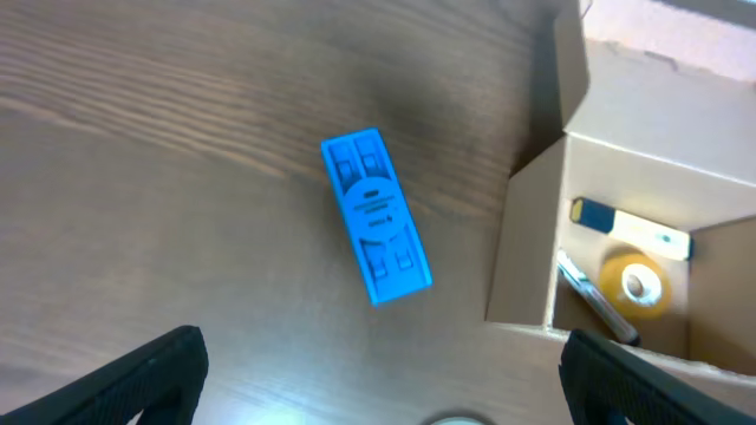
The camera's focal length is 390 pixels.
To line up with the tape roll located at <633, 281>, the gripper must shift right.
Measured from the fingertips, the blue plastic block located at <384, 236> is 0.210 m away.
For the fingertips to be even with the tape roll located at <633, 281>, the arm must advance 0.204 m.
